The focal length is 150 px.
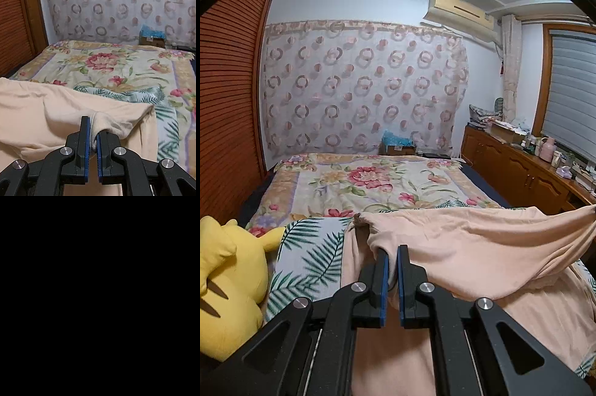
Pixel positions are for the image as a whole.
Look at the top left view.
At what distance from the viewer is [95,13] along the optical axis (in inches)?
69.70

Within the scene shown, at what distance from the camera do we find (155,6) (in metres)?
1.506

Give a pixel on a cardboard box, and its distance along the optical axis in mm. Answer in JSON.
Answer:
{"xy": [153, 40], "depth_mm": 1586}

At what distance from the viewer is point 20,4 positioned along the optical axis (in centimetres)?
100.7

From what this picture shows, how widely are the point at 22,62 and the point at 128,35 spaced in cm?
132.7

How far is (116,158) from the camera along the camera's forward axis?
82mm

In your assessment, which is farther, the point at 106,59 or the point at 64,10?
the point at 64,10

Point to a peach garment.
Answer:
[33,111]

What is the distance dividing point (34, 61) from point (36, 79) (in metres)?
0.282

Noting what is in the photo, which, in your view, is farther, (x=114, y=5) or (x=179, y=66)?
(x=114, y=5)

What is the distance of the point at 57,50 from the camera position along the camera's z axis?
4.538 feet

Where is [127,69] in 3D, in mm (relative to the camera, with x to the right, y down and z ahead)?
(210, -200, 1077)

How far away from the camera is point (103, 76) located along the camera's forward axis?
1033 millimetres

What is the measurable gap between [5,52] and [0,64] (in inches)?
4.24

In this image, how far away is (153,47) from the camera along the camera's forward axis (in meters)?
1.317

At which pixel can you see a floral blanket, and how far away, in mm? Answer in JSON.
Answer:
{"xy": [113, 66], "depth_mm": 1122}

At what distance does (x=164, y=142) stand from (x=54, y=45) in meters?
1.463

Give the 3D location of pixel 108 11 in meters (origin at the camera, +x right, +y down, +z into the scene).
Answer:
(0.140, -1.059, 1.716)
